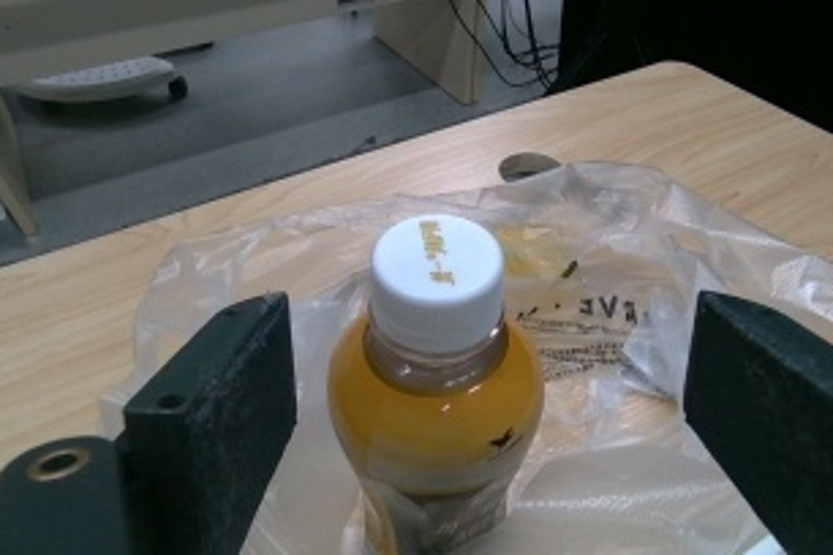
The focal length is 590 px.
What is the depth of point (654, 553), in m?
0.152
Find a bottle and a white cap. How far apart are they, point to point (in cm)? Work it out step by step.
Bottle: at (436, 374), depth ≈ 13.7 cm
White cap: at (436, 273), depth ≈ 12.7 cm
Gap in the image plane ≈ 2.3 cm
Depth gap = 13.7 - 12.7 = 1.0 cm
Total distance = √(gap in the image plane² + depth gap²) = √(2.3² + 1.0²) = 2.5 cm
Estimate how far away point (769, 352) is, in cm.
8.0
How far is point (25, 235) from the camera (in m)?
1.294
